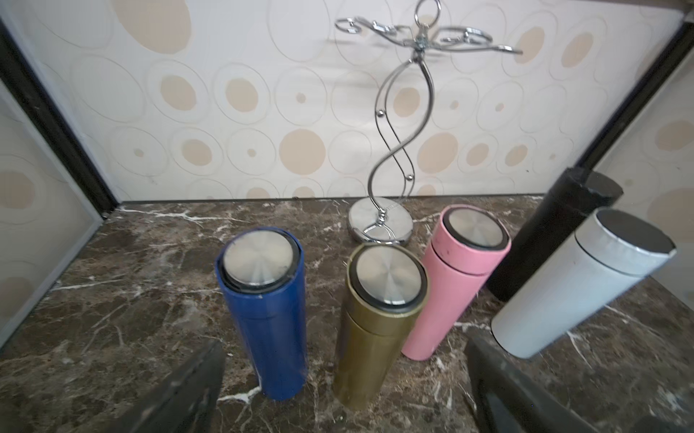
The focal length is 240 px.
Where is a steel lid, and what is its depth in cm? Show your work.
Position in the image: (258, 257)
Edge pixels: (222, 258), (295, 258)
Apparent size = 295 − 222 = 73 px
True size ≈ 5.1 cm
Distance from the camera = focal length × true size / apparent size = 240 × 5.1 / 73 = 16.8 cm
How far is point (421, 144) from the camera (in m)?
0.585
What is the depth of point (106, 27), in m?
0.374
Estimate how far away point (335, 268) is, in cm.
44.9
